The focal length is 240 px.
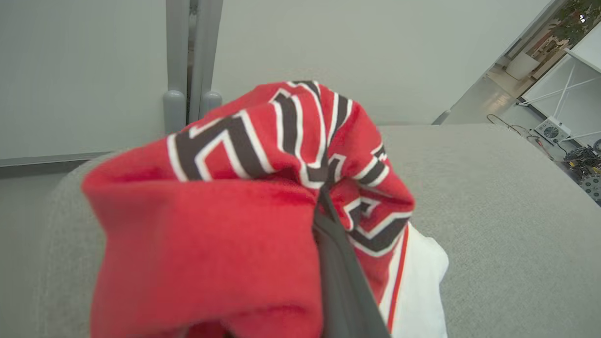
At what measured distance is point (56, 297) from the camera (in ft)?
0.46

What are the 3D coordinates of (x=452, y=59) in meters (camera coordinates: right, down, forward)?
(0.461, -0.333, 0.712)

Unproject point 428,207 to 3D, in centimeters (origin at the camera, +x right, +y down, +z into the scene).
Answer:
(15.1, 4.5, 28.1)

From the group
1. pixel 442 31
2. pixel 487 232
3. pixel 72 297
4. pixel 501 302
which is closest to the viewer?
pixel 72 297

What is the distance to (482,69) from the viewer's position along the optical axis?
827 mm

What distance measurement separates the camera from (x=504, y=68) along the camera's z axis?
2.72 metres

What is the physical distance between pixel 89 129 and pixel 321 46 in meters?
0.49

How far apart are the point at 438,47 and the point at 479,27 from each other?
13.5 centimetres

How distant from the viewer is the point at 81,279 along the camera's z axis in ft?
0.48

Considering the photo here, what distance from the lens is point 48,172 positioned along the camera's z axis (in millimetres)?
483

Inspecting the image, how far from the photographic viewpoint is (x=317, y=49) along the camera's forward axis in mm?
505

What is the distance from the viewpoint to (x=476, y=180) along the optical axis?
364 mm

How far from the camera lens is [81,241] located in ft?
0.53

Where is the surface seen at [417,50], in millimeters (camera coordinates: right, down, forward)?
(310, -316, 624)

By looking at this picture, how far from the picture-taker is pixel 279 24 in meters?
0.43

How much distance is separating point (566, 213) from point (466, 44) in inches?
20.78

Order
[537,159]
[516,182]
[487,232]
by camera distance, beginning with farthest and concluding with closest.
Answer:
[537,159], [516,182], [487,232]

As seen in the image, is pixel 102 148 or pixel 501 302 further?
pixel 102 148

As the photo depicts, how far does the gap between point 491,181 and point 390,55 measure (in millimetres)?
389

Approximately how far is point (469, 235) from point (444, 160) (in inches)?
5.52

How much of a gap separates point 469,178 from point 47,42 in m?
0.65

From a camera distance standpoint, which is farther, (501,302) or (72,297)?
(501,302)

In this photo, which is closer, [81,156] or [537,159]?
[81,156]
